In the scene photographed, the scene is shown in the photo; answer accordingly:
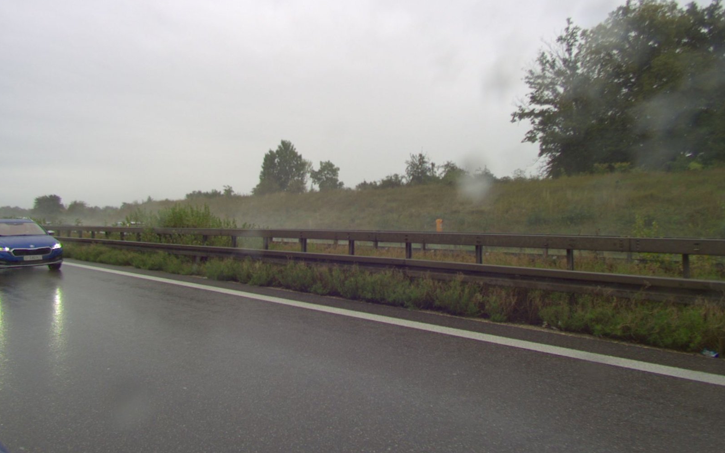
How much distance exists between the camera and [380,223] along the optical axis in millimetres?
38183

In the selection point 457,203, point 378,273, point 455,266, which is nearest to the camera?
point 455,266

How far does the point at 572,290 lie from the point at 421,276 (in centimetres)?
228

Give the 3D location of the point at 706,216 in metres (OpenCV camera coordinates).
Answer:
(18.91, -0.55, 26.10)

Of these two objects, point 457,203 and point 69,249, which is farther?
point 457,203

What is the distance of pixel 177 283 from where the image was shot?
32.9 feet

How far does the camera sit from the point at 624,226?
27.6 metres

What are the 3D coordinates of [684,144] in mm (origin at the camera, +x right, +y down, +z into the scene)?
(29291, -7289, 42873)

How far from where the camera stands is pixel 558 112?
43511 millimetres

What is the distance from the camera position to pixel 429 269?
7505mm

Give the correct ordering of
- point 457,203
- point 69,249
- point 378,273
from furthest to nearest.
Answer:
point 457,203 → point 69,249 → point 378,273

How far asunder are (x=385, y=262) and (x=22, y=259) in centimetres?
1051

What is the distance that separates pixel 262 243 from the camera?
13084mm

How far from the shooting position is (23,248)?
39.1ft

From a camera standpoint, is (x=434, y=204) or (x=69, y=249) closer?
(x=69, y=249)

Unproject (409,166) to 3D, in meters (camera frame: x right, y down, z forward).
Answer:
(7.95, -9.96, 77.43)

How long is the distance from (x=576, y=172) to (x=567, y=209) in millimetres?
13830

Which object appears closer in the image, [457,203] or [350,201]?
[457,203]

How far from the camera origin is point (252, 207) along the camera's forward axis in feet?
185

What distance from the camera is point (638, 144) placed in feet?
147

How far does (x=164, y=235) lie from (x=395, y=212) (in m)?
28.5

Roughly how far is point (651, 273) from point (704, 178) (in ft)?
96.5

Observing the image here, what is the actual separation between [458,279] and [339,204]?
40717mm
